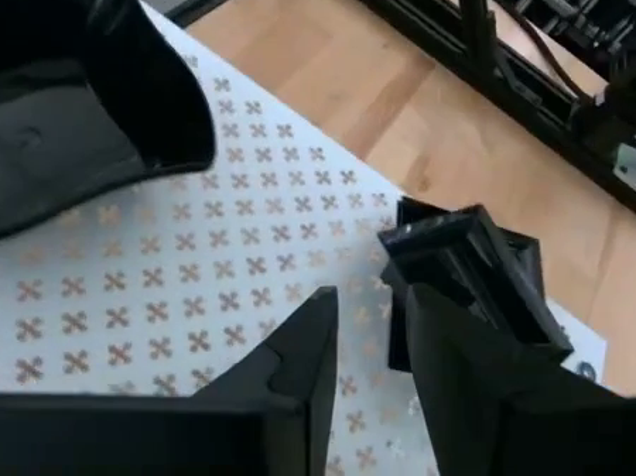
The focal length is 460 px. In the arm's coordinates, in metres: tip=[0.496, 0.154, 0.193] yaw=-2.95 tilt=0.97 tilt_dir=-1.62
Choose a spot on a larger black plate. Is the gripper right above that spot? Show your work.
Larger black plate: pixel (13, 137)
Spot straight below the gripper: (305, 359)
Offset right in the image ≈ -0.102 m
Offset up in the image ≈ 0.056 m
Image right, in the arm's axes = (cos(yaw), sin(yaw)) = (cos(-2.95), sin(-2.95)) = (-0.982, -0.190)
Image up, in the arm's axes = (-sin(yaw), cos(yaw)) = (0.190, -0.982)
Move = offset right × image right + offset up × image up = -0.102 × (-0.982, -0.190) + 0.056 × (0.190, -0.982) = (0.111, -0.036) m
Target = tip + move = (0.496, 0.154) + (0.111, -0.036) = (0.607, 0.118) m
Length of the move = √(0.111² + (-0.036)²) = 0.117 m
Lined up (within 0.02 m)? 0.117 ≥ 0.02, so no
